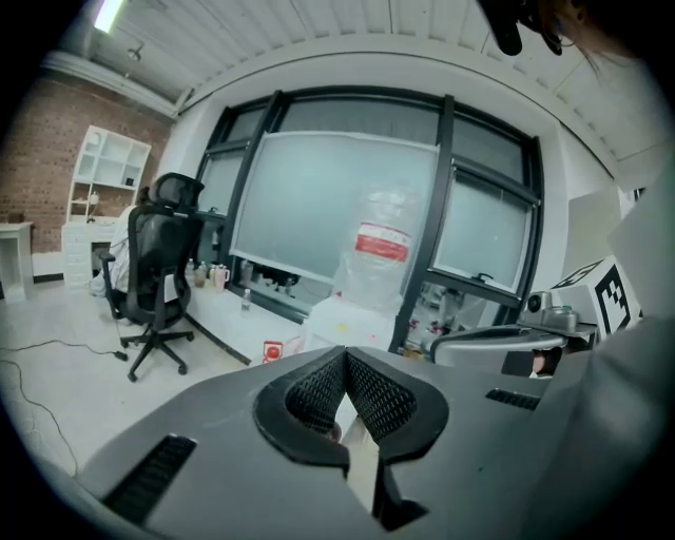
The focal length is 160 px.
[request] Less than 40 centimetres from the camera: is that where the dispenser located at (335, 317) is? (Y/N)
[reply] N
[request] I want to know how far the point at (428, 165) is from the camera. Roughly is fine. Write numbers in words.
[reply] Ninety-six centimetres
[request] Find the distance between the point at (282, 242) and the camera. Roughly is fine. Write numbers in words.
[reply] One hundred twenty-eight centimetres
